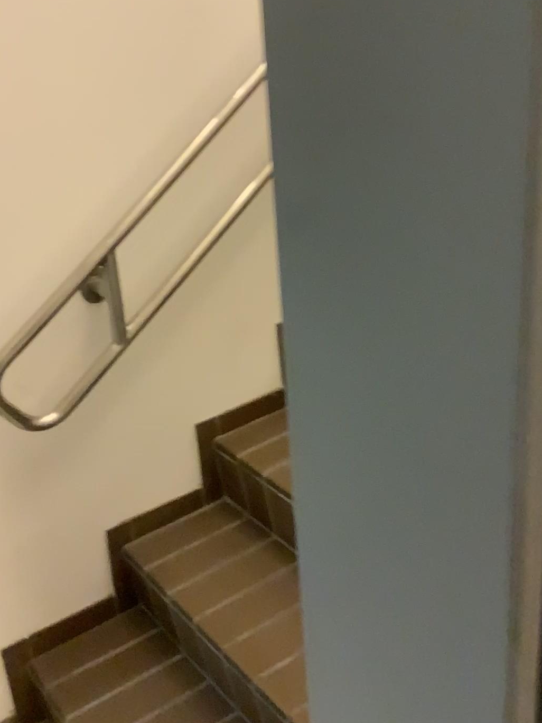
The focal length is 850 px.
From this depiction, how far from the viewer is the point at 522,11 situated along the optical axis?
0.35 meters

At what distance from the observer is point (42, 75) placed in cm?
159

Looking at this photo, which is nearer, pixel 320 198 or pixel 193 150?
pixel 320 198

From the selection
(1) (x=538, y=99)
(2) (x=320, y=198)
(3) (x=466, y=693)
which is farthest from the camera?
(3) (x=466, y=693)

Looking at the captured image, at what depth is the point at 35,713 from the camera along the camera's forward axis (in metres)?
2.02

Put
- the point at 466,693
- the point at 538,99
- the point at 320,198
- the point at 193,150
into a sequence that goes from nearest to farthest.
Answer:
1. the point at 538,99
2. the point at 320,198
3. the point at 466,693
4. the point at 193,150

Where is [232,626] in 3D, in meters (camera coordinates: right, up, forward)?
(-0.08, -0.54, 1.78)

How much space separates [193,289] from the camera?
6.44 feet

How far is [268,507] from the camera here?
1999mm

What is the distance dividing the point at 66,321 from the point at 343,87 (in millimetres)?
1424

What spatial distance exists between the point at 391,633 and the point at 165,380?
1464 millimetres

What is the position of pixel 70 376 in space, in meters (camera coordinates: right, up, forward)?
(-0.43, -0.03, 1.84)

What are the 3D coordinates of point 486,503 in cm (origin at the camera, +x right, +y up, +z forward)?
(12, -8, 46)

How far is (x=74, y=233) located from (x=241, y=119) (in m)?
0.47

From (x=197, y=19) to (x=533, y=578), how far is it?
1567 mm

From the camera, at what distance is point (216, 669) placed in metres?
1.75

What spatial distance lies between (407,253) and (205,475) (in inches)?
69.3

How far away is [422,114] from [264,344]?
1.74m

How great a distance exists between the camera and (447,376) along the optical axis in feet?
1.50

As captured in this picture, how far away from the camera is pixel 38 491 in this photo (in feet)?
6.16

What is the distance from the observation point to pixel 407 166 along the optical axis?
1.41ft

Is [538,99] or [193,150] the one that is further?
[193,150]
